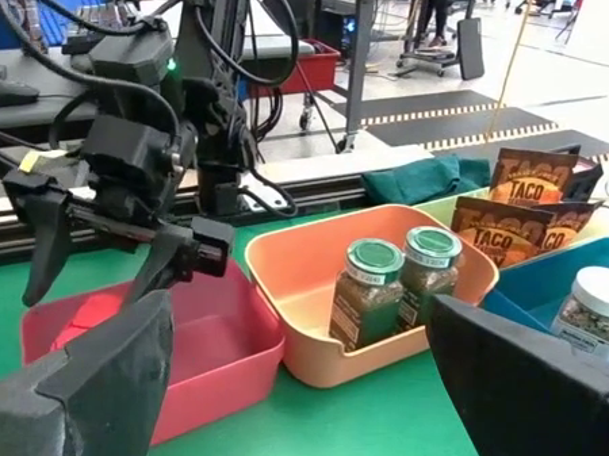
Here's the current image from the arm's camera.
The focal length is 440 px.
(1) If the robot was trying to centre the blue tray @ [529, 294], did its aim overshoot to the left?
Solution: yes
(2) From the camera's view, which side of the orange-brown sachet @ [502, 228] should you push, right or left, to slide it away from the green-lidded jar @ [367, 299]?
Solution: left
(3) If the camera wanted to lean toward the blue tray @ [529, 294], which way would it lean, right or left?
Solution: right
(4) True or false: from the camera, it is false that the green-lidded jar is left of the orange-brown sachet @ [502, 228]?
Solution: false
